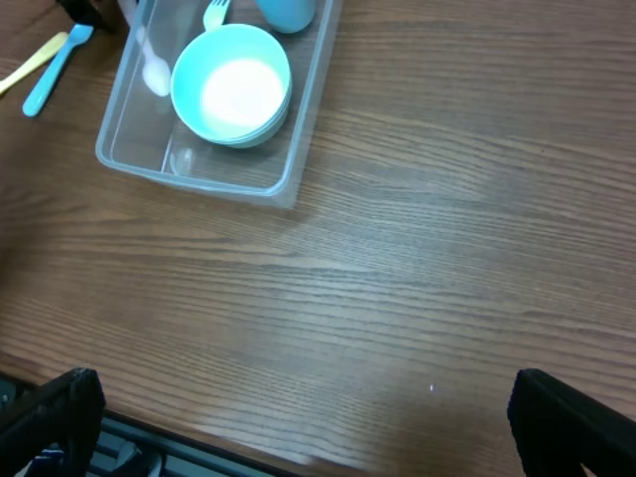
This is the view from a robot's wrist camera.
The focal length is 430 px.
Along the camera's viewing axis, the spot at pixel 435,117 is 44.7cm out.
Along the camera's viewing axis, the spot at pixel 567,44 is 44.2cm out.
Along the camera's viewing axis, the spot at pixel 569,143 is 42.4cm out.
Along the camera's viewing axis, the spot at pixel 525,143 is 43.0cm out.
